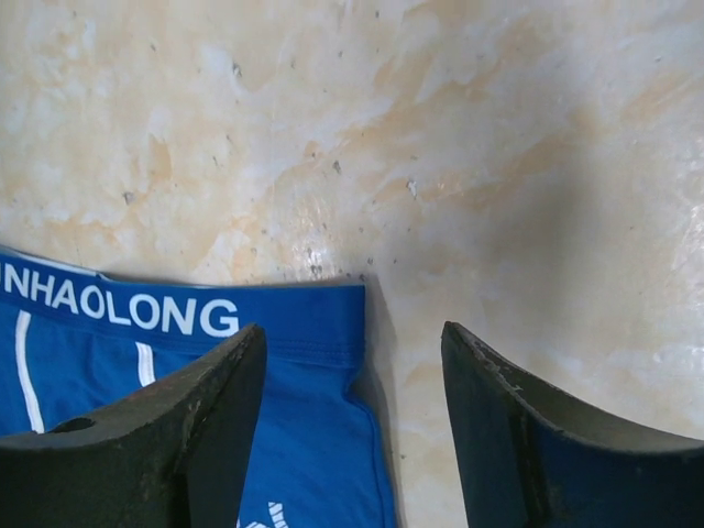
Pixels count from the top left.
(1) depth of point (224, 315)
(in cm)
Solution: 20.9 centimeters
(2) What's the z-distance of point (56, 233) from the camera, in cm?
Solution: 25.6 centimeters
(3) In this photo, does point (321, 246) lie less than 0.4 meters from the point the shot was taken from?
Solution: Yes
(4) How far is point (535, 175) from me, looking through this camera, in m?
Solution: 0.149 meters
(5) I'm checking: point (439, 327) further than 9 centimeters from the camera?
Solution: Yes
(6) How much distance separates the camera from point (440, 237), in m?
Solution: 0.166 meters
